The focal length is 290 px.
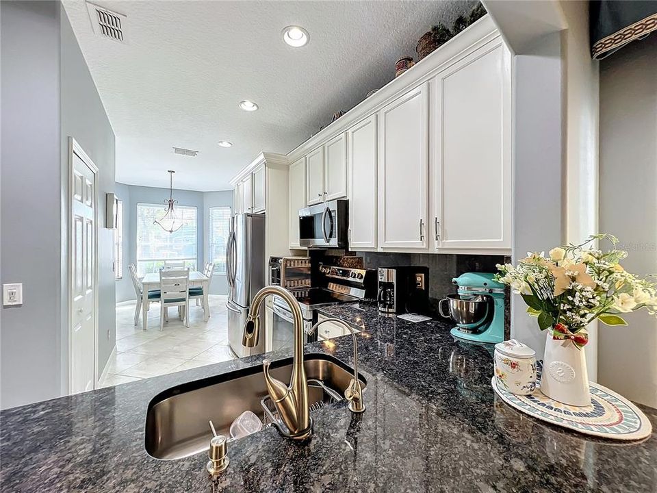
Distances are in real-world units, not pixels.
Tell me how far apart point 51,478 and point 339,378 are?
0.91 metres

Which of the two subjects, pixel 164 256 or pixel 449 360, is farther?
pixel 164 256

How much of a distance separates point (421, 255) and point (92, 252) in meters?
2.73

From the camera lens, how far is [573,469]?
64 centimetres

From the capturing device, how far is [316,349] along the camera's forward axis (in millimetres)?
1372

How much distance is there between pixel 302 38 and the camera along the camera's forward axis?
183cm

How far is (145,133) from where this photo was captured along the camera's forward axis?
346 cm

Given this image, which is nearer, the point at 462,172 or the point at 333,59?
the point at 462,172

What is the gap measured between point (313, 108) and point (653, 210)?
2.49 metres

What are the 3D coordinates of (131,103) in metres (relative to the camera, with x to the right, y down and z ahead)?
(-1.86, -1.36, 2.71)

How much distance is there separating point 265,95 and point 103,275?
2464 mm

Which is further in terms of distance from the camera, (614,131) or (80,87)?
(80,87)

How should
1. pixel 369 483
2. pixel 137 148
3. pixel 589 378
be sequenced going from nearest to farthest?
pixel 369 483 → pixel 589 378 → pixel 137 148

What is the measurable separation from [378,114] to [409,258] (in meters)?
1.08

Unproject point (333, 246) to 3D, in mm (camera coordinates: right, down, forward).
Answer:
(44, 3, 2438)

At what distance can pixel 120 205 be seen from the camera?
6039mm

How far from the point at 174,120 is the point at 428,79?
2.70 m

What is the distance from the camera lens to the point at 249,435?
76 centimetres

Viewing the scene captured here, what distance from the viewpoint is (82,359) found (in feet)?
6.94

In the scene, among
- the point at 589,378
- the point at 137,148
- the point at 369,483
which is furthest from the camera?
the point at 137,148

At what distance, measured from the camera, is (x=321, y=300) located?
262 cm

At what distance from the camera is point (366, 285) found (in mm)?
2523

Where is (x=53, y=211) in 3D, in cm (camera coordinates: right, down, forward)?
(-152, -19, 158)
